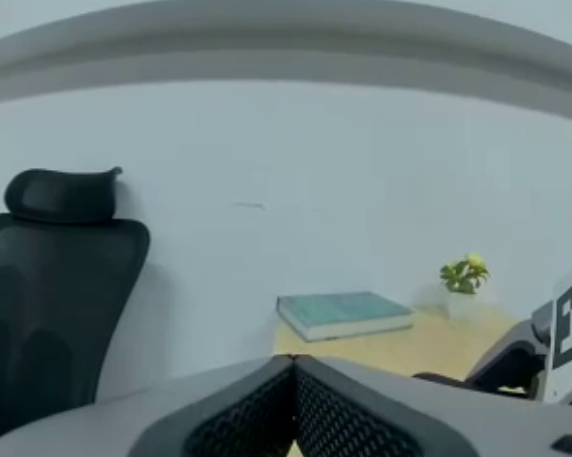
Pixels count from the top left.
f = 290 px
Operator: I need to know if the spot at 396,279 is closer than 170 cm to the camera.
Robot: yep
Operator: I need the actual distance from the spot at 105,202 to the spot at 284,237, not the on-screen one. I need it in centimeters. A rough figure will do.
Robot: Looks like 45 cm.
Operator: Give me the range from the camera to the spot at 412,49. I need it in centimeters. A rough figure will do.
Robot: Its depth is about 71 cm.
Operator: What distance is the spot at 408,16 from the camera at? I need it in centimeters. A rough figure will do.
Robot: The camera is 60 cm from the spot at 408,16.
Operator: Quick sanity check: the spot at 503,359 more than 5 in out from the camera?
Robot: yep
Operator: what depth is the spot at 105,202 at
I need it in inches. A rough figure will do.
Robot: 25 in.
